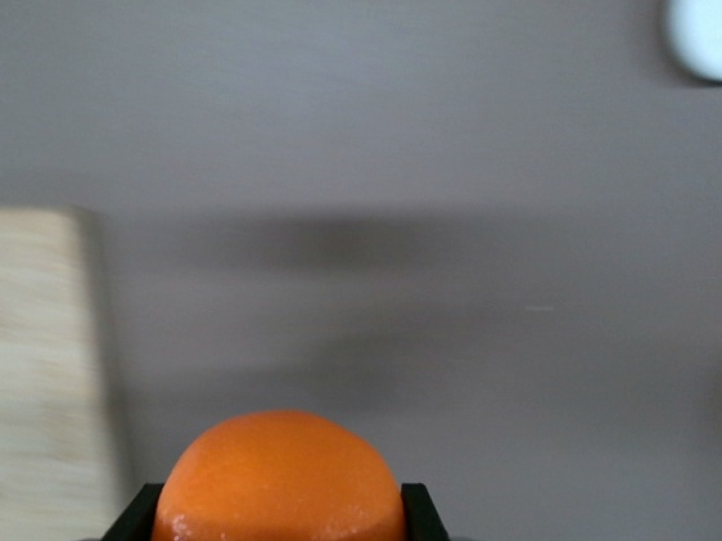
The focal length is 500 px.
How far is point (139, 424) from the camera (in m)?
0.310
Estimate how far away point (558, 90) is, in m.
0.244
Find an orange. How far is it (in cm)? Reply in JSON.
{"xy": [280, 519], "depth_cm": 12.0}
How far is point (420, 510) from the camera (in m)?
0.134
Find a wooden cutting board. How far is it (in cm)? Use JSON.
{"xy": [9, 472], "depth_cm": 30.8}
